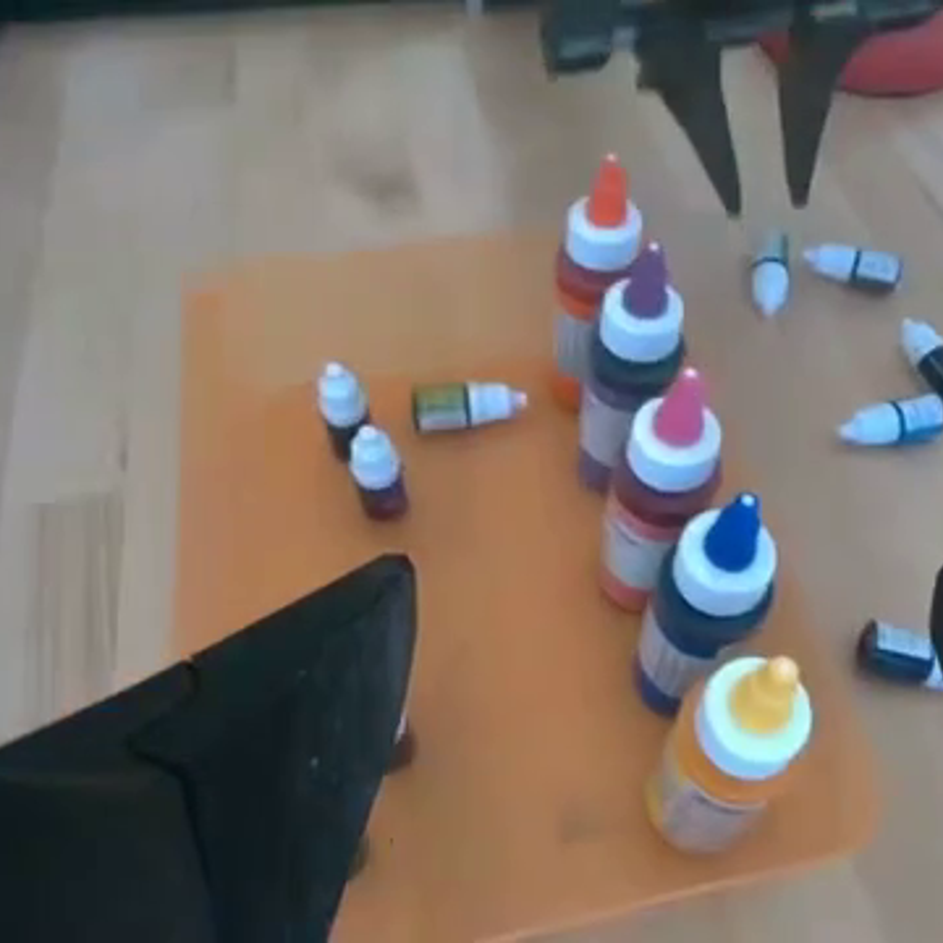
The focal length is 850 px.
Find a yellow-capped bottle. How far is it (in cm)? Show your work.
Position in the image: (747, 719)
Opposite edges: (677, 724), (784, 778)
Span in pixels = √((784 - 677)² + (778 - 724)²) = 120 px
Physical span ≈ 3.0 cm
Depth = focal length × physical span / span in pixels = 850 × 3.0 / 120 = 21.2 cm
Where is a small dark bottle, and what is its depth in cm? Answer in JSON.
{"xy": [375, 467], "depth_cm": 31.3}
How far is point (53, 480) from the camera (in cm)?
34.4
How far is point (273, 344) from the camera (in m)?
0.39
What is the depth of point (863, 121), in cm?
52.4
